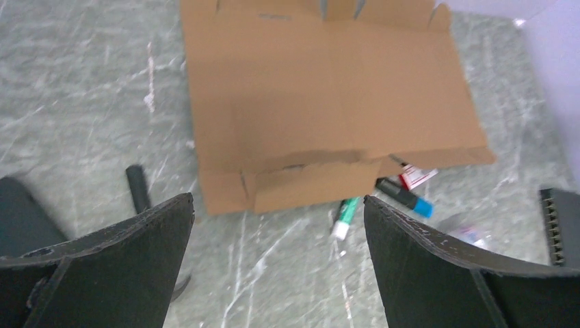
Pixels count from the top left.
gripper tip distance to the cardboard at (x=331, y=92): 14.6 inches
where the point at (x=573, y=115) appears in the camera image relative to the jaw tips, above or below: above
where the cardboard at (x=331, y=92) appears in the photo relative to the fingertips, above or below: above
